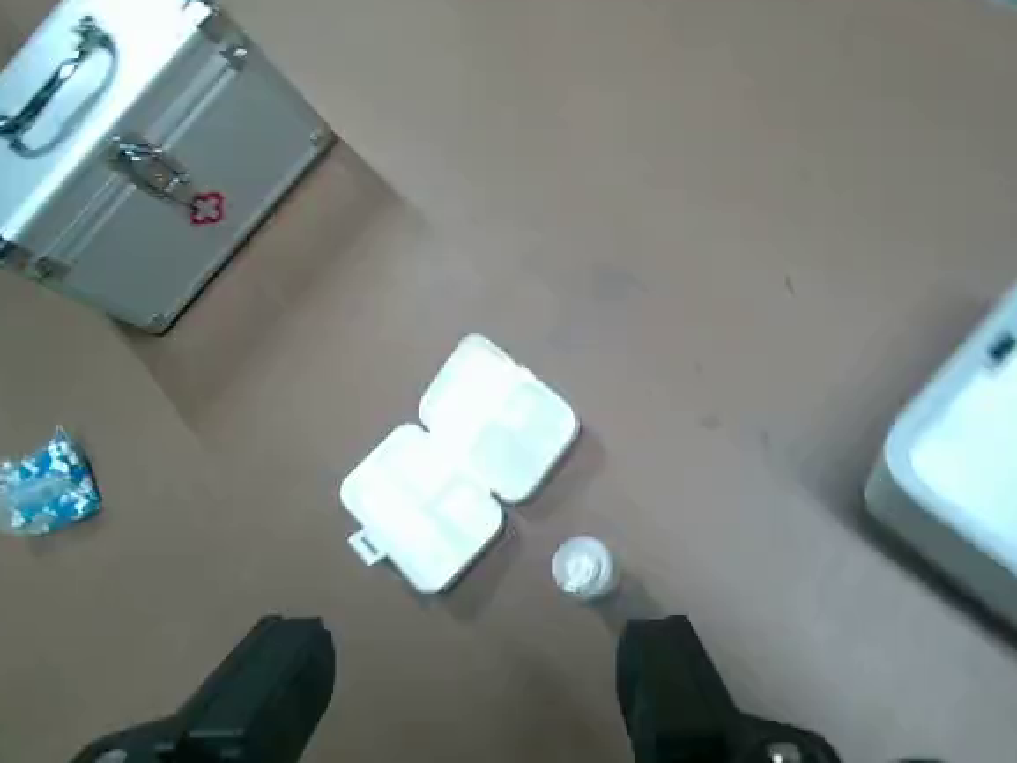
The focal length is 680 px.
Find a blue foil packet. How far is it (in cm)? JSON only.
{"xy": [37, 487], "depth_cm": 57.8}
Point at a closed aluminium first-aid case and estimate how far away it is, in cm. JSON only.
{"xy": [126, 155], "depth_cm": 49.2}
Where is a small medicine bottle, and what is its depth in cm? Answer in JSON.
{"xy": [584, 564], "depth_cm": 38.4}
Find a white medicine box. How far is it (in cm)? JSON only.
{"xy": [459, 466], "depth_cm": 46.8}
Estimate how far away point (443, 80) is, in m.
0.591
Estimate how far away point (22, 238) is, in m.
0.487
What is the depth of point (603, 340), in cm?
47.2
